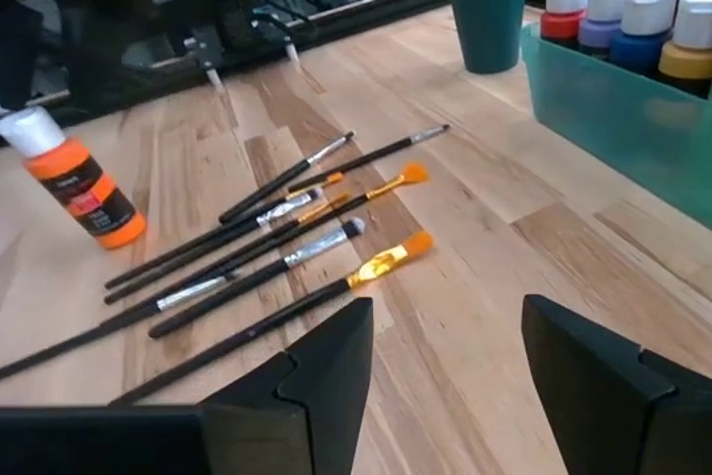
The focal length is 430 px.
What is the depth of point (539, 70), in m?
0.308
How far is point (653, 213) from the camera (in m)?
0.244
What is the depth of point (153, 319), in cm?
24.8
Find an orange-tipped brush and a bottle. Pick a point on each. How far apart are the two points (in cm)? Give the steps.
Orange-tipped brush: at (393, 257), depth ≈ 24.5 cm
Bottle: at (61, 165), depth ≈ 27.0 cm
Offset across the image ≈ 22.2 cm
Depth offset = 27.0 − 24.5 = 2.5 cm
Straight-line distance = √(offset across the image² + depth offset²) = √(22.2² + 2.5²) = 22.3 cm
